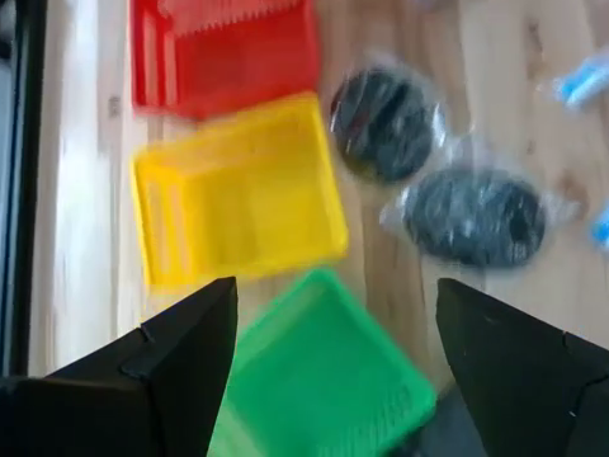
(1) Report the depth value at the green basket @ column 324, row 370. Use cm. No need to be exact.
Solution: Its depth is about 32cm.
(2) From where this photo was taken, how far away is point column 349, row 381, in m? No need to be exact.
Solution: It's roughly 0.31m from the lens.
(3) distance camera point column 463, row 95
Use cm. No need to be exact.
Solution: It's about 32cm away.
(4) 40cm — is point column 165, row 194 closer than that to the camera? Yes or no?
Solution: yes
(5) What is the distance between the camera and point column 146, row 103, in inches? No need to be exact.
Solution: Depth: 13in.
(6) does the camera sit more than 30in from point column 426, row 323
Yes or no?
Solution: no
